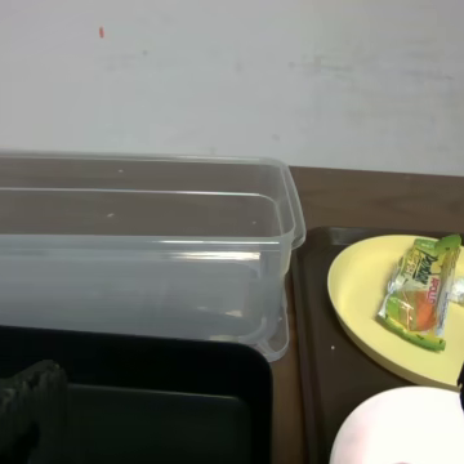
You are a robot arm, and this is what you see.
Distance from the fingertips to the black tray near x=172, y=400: twenty centimetres.
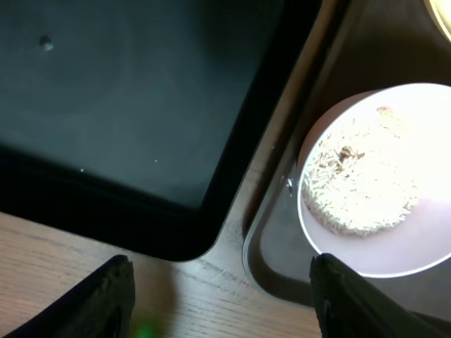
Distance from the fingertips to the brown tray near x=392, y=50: nineteen centimetres.
